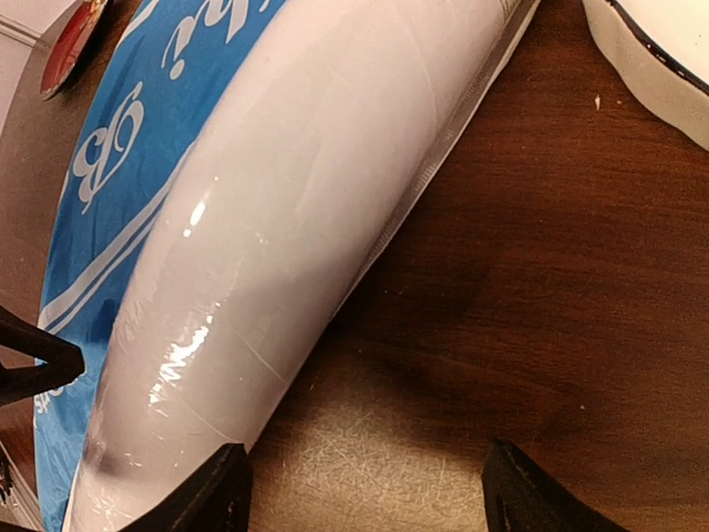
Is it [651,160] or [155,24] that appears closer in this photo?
[651,160]

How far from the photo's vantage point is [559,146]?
0.115 m

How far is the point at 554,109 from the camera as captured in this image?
0.380 feet

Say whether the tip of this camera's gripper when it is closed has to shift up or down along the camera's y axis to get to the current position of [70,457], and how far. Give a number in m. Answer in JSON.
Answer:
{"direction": "down", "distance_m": 0.068}

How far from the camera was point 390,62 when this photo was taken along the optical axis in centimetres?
8.4

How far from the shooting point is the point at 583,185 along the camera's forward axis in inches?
4.35

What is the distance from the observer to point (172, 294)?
96mm

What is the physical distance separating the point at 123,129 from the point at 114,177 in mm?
30

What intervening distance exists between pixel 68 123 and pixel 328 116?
0.356 meters

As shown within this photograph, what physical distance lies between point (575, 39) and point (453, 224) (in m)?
0.093

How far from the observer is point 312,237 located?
93 mm

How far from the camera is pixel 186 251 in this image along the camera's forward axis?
9.5 centimetres

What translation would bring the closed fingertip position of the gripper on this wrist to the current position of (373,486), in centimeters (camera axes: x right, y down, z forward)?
(0.4, 3.1, 3.6)

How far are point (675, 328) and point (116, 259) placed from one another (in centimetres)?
24.6

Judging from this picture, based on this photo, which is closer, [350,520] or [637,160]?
[637,160]

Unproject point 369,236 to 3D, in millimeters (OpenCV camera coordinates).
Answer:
(3, -7, 101)

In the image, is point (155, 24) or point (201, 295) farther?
point (155, 24)

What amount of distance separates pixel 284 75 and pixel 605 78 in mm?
116

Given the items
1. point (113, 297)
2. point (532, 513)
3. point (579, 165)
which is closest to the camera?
point (532, 513)

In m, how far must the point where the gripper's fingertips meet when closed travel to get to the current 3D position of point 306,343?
0.039

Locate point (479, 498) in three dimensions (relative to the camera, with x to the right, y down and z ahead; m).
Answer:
(0.043, 0.084, 0.112)

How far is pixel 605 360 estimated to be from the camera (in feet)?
0.336

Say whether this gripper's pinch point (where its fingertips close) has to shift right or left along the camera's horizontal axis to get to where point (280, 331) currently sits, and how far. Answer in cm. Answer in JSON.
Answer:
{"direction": "left", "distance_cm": 2.3}

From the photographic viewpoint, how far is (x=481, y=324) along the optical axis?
0.120 metres

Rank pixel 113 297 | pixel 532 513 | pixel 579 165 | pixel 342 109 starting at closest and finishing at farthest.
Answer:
pixel 532 513
pixel 342 109
pixel 579 165
pixel 113 297

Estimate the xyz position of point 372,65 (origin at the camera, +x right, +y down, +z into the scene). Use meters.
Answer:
(0.003, -0.049, 0.084)

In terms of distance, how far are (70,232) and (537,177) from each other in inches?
9.70
